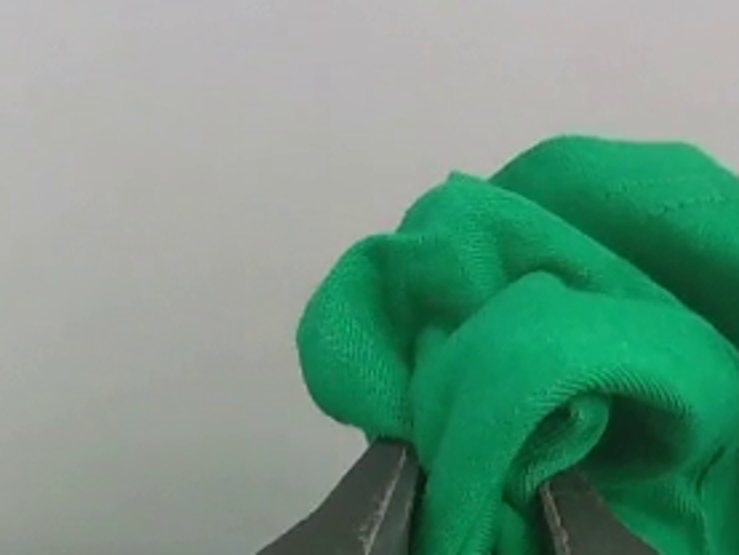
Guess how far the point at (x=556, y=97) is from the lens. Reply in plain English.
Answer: Maybe 313 millimetres.
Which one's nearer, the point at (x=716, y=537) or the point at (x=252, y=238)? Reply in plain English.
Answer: The point at (x=716, y=537) is in front.
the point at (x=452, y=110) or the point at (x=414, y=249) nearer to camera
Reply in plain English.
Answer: Going with the point at (x=414, y=249).
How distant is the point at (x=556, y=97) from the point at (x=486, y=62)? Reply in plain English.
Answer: My estimate is 24 millimetres.
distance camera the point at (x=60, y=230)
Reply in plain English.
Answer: Close to 331 millimetres.
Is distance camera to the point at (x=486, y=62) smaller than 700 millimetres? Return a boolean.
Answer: True
